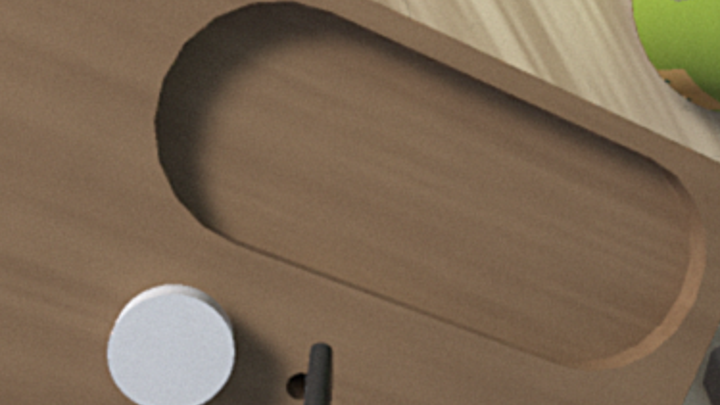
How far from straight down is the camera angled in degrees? 11
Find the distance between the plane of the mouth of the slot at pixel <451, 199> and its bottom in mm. 7
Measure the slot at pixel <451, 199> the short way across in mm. 54
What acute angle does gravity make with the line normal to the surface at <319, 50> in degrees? 0
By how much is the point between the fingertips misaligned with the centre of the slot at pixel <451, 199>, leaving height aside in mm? 20
